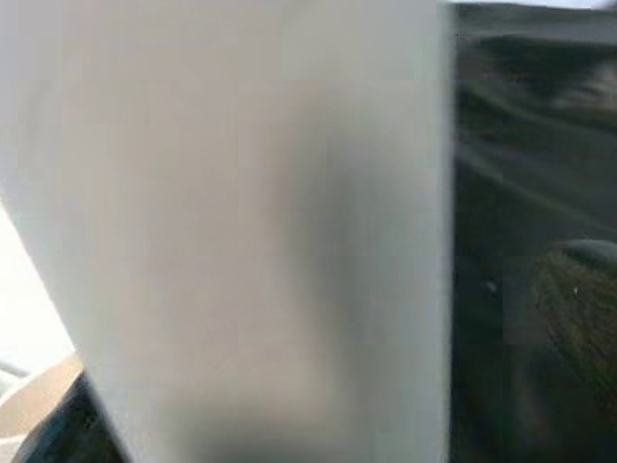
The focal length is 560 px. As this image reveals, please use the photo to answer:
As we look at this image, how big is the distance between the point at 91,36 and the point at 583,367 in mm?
78

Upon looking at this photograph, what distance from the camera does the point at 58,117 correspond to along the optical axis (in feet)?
0.204

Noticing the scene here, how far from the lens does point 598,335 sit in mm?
75

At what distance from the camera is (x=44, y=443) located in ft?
0.209

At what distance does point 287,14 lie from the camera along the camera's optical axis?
3.45 inches

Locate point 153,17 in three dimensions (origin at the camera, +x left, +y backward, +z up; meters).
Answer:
(0.018, -0.065, 0.025)

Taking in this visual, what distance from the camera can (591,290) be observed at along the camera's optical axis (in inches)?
3.11

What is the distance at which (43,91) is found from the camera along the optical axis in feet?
0.205

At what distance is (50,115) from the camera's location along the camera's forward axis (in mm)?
63

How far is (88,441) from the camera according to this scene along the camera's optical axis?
61 millimetres

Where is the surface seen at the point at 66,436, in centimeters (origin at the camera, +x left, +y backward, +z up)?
(2.6, -6.1, -2.2)

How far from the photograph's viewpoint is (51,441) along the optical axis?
0.063 metres

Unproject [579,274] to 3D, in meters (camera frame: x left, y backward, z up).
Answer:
(-0.040, -0.081, -0.006)
